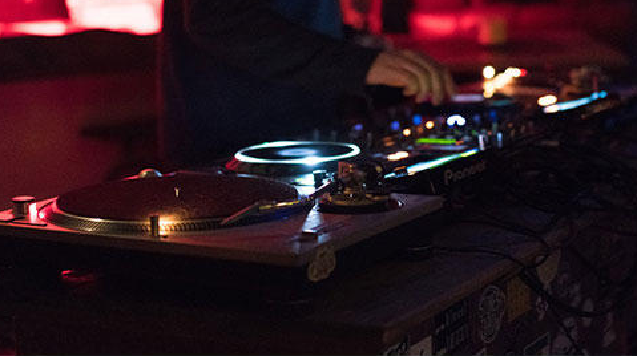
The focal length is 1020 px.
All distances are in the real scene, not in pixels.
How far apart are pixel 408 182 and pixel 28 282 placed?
0.42 metres

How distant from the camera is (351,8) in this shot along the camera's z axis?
11.4 feet

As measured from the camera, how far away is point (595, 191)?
57.8 inches

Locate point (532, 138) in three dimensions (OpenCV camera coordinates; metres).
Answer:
(0.31, -0.06, 1.47)

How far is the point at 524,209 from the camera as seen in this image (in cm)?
133

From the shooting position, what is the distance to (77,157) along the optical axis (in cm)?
269

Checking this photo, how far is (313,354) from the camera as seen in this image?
94cm

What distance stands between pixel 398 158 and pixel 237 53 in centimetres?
31

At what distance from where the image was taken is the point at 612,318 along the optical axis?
1712 mm

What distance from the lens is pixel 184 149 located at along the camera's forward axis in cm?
174

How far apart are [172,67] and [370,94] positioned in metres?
0.39

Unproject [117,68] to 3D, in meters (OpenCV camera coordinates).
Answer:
(-0.55, -0.30, 2.80)

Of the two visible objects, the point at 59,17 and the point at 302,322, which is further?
the point at 59,17

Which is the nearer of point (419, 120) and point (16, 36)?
point (419, 120)

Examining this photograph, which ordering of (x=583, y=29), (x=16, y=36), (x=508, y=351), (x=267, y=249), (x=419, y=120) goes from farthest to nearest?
1. (x=583, y=29)
2. (x=16, y=36)
3. (x=419, y=120)
4. (x=508, y=351)
5. (x=267, y=249)

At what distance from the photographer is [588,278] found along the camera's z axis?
5.12 feet

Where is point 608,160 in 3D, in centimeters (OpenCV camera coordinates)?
(41, -3, 144)

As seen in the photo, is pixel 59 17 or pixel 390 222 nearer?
pixel 390 222

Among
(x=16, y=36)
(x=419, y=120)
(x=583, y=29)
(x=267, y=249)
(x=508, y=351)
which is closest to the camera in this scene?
(x=267, y=249)

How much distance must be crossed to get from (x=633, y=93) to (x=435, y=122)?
0.55m

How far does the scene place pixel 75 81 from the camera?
270cm

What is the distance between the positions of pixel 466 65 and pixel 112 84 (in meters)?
1.13

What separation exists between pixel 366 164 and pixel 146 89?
1.90 m
